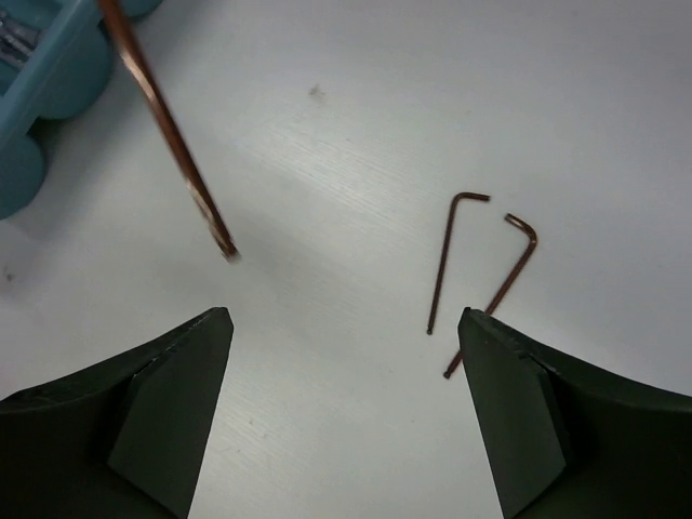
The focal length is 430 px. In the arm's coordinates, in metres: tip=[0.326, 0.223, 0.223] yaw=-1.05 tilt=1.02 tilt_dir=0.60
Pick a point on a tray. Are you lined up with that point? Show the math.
Tray: pixel (38, 76)
Spot straight below the gripper: (380, 322)
Gap right in the picture ≈ -0.266 m
Gap up in the picture ≈ 0.196 m
Picture right, in the arm's axes = (cos(yaw), sin(yaw)) = (cos(-1.05), sin(-1.05)) = (0.498, -0.867)
Picture up, in the arm's axes = (-sin(yaw), cos(yaw)) = (0.867, 0.498)
Move = gap right × picture right + gap up × picture up = -0.266 × (0.498, -0.867) + 0.196 × (0.867, 0.498) = (0.037, 0.328) m
Goal = tip + move = (0.326, 0.223) + (0.037, 0.328) = (0.363, 0.551) m
Distance to move = √(0.037² + 0.328²) = 0.330 m
Lined up (within 0.02 m)? 0.330 ≥ 0.02, so no
